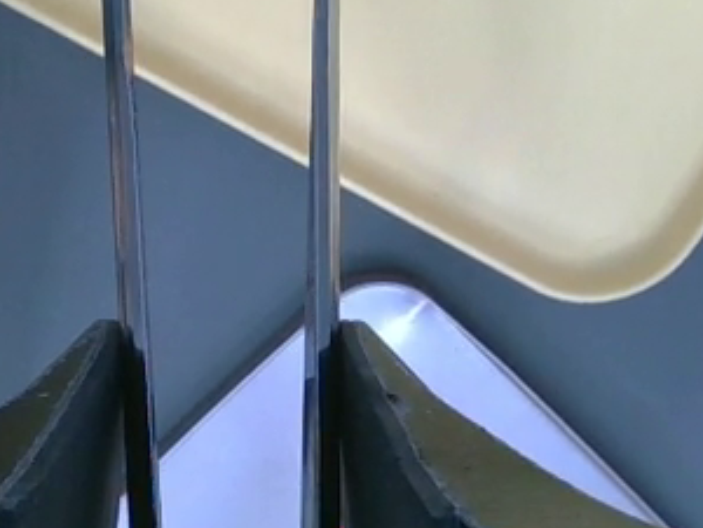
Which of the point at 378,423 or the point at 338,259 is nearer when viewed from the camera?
the point at 378,423

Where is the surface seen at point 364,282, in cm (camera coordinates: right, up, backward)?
(0.3, -0.6, -28.7)

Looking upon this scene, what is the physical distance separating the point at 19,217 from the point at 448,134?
13.2 cm

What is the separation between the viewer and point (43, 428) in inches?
3.72

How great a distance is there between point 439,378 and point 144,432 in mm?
173

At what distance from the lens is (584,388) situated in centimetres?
30.9

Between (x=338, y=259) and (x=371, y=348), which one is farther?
(x=338, y=259)

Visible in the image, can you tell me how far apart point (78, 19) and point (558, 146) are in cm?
14.6

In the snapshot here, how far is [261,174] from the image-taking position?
274mm

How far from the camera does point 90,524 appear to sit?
0.328ft

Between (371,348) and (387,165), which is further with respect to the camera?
(387,165)

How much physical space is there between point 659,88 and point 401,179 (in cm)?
8.0

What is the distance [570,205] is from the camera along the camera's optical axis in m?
0.287

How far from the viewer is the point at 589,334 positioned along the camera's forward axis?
30.3 centimetres

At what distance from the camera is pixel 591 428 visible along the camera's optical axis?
314 millimetres

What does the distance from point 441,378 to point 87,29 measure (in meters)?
0.154

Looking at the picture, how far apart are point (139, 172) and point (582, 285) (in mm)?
138

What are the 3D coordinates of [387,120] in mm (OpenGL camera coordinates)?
(10, 42, -272)

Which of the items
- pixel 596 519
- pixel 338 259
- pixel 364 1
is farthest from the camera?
pixel 338 259

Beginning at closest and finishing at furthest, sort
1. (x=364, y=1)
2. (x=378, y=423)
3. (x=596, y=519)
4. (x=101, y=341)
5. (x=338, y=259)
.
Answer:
(x=596, y=519)
(x=378, y=423)
(x=101, y=341)
(x=364, y=1)
(x=338, y=259)

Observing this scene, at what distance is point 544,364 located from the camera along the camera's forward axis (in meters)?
0.305

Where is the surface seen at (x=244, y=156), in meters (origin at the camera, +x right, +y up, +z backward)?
(-0.032, 0.032, -0.272)

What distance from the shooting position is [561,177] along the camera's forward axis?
0.284m
